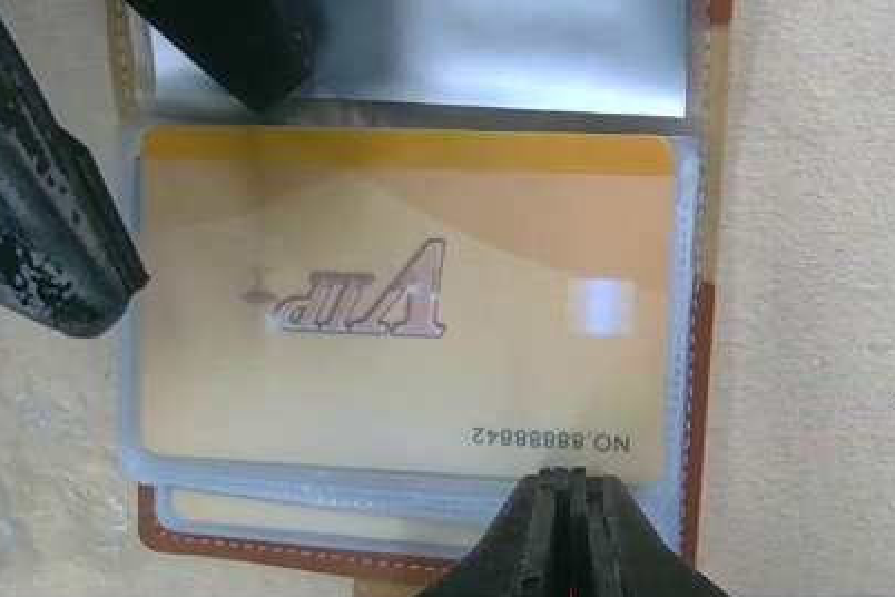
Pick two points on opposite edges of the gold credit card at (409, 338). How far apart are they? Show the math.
Physical size ≈ 5.4 cm
Edges: (406, 470), (414, 132)
Apparent size = √((414 - 406)² + (470 - 132)²) = 338 px
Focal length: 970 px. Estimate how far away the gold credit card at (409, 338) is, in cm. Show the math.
Distance = focal length × physical size / apparent size = 970 × 5.4 / 338 = 15.5 cm
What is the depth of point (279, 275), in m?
0.155
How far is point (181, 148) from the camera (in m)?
0.156
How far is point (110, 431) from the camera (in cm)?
18.3
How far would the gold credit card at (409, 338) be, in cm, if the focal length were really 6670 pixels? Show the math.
Distance = focal length × physical size / apparent size = 6670 × 5.4 / 338 = 106.6 cm
